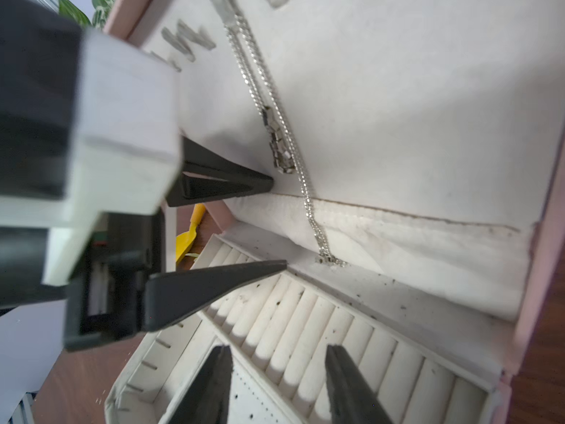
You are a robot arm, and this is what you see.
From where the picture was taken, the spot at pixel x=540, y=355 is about 15.6 cm away.
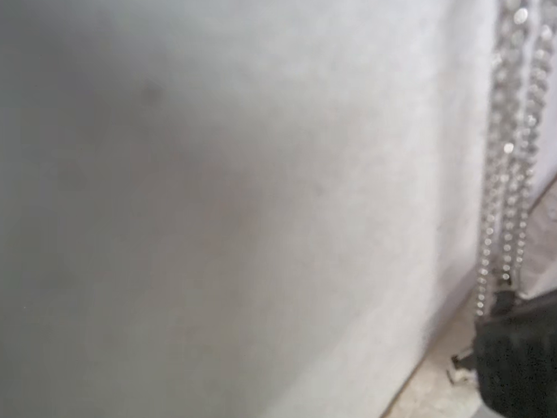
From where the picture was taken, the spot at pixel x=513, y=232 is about 7.3 cm away.
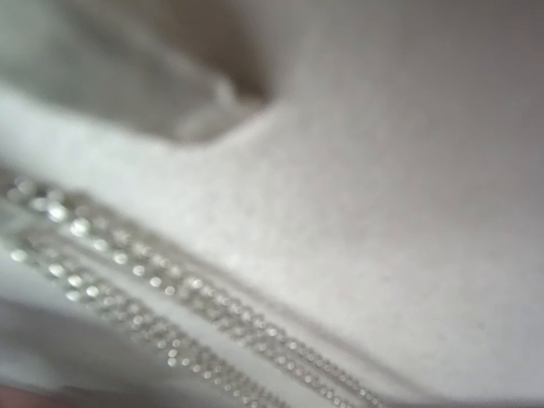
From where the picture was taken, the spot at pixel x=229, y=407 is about 13.1 cm away.
